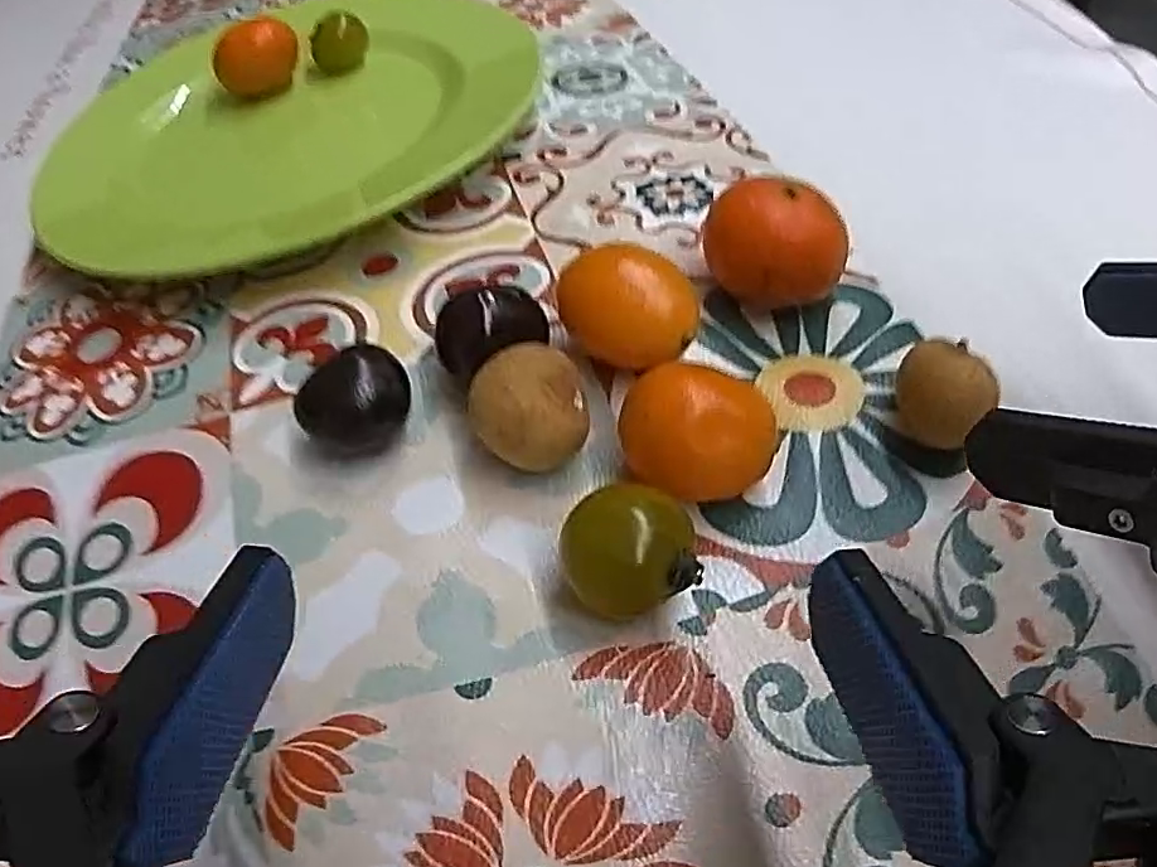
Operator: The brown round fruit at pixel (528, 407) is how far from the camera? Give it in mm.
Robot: 168 mm.
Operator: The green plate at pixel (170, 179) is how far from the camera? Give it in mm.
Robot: 281 mm.
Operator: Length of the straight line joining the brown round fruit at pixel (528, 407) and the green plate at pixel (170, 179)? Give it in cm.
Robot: 20.4 cm.
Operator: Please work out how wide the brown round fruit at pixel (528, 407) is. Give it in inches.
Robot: 1.0 in.
